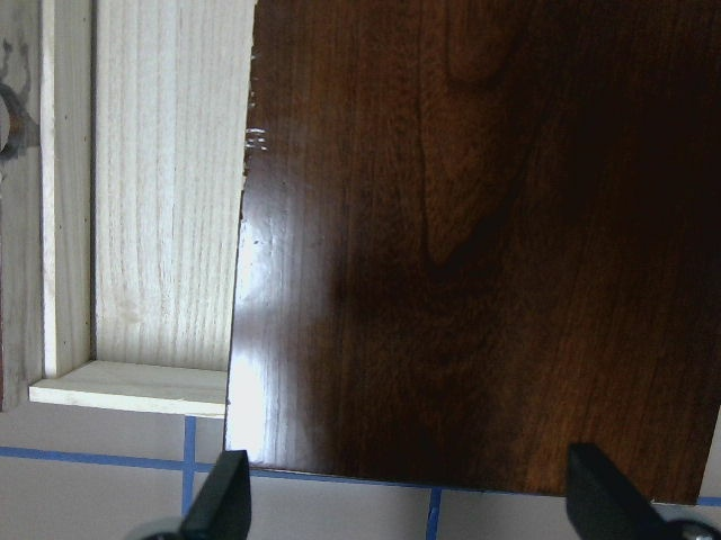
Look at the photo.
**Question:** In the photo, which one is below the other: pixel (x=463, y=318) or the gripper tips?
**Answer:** the gripper tips

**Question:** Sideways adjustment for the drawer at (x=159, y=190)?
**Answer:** 0.148 m to the left

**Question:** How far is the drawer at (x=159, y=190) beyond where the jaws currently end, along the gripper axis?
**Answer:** 0.192 m

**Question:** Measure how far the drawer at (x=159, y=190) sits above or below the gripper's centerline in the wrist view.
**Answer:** 0.090 m up

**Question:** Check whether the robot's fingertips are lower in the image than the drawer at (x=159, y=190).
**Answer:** yes

